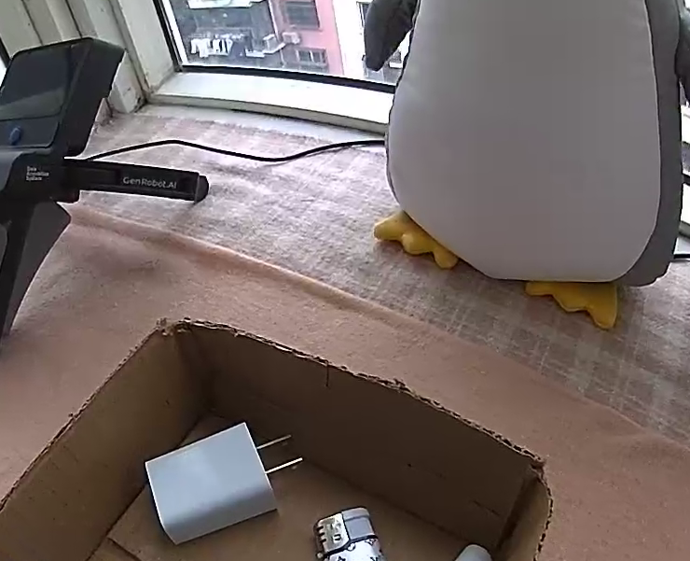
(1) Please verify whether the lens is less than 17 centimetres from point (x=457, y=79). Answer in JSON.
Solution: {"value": false}
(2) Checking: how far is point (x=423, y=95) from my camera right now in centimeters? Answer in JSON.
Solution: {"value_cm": 29.8}
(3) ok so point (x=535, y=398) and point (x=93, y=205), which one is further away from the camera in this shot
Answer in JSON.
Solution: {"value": "point (x=93, y=205)"}
